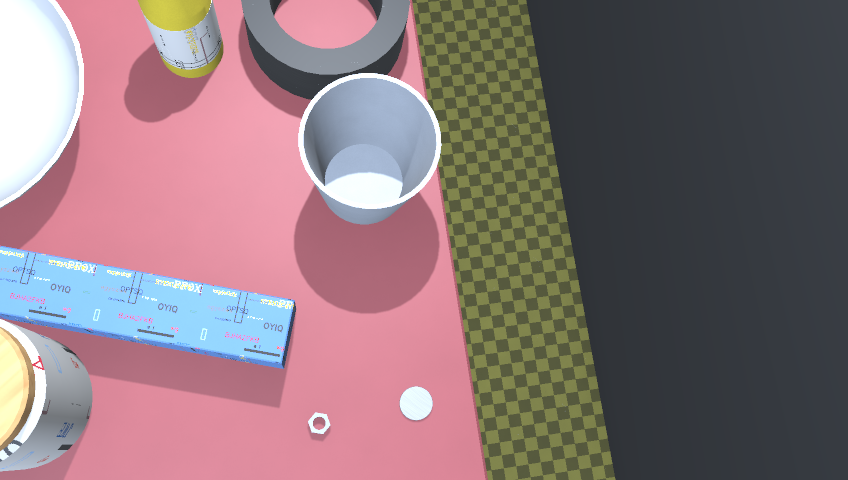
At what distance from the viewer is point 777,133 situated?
0.78 meters

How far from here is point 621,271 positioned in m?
1.20

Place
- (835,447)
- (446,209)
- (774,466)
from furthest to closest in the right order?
(446,209), (774,466), (835,447)

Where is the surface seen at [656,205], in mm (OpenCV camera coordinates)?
(271, -40, 1056)

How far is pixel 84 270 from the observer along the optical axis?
0.56m

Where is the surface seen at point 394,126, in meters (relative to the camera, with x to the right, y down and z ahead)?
(-0.020, -0.075, 0.600)

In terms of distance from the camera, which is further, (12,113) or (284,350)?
(12,113)

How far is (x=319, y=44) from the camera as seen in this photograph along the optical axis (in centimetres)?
65.2

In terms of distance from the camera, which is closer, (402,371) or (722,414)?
(402,371)

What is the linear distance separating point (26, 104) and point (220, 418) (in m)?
0.25

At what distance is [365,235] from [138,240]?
152 mm

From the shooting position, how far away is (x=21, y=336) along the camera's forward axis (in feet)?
1.58

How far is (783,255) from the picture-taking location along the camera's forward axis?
2.601ft

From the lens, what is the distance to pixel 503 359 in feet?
4.43

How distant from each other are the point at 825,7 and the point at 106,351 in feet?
1.90

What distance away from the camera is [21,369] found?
46.1 centimetres

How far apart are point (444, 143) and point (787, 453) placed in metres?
0.74

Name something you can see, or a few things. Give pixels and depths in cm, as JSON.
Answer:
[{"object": "cup", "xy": [369, 145], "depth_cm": 63.5}]
